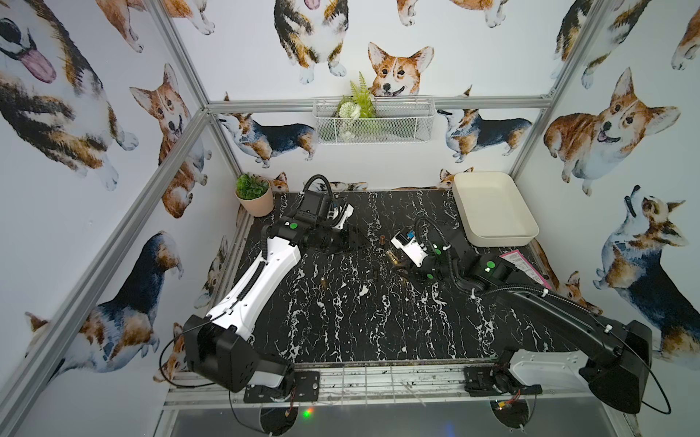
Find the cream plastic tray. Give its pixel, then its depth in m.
(498, 224), 0.769 m
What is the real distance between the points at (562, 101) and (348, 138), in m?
0.74
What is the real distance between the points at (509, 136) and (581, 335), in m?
0.84
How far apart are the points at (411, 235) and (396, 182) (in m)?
0.66
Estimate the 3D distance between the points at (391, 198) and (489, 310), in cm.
58.4
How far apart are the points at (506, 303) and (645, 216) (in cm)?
48.1
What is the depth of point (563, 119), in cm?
93.0
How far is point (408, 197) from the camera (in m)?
1.23
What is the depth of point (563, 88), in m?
0.90
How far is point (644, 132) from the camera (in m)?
0.67
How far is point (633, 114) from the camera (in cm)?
69.5
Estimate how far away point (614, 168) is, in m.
0.75
